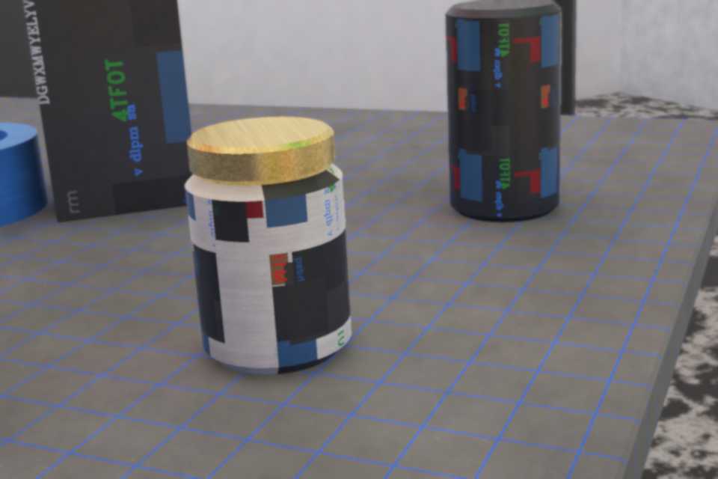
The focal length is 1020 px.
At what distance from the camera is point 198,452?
0.363 meters

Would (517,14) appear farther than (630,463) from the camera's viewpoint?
Yes

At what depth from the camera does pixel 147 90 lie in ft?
2.085

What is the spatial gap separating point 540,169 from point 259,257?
0.242 metres

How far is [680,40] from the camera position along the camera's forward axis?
455.4 centimetres

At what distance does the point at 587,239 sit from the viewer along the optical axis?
1.835 feet

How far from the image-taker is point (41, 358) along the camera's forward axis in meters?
0.448

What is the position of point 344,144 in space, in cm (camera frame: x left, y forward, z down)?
(1.2, 80.7, -7.5)

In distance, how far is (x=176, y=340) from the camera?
458 millimetres

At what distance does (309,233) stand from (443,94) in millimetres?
4157

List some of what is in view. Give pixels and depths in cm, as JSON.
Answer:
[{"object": "jar", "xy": [268, 243], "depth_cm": 39.6}]

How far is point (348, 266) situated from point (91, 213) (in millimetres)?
199

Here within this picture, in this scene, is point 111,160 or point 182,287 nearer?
point 182,287

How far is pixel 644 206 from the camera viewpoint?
0.611 meters

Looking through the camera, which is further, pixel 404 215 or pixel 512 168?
pixel 404 215

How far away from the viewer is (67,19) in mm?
610

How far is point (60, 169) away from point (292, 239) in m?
0.288

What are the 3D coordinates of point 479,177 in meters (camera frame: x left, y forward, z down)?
(-0.069, 0.589, -0.036)
